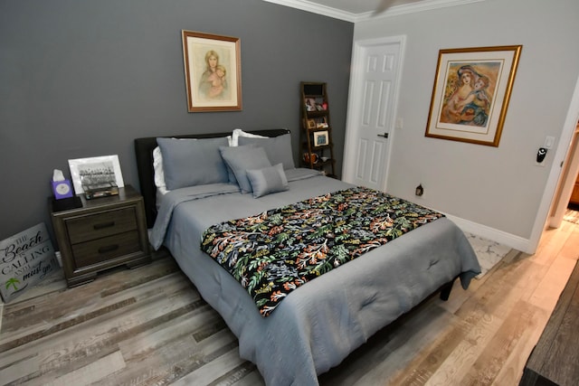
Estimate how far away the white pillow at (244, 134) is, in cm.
302.7
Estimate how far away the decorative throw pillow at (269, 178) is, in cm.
251.9
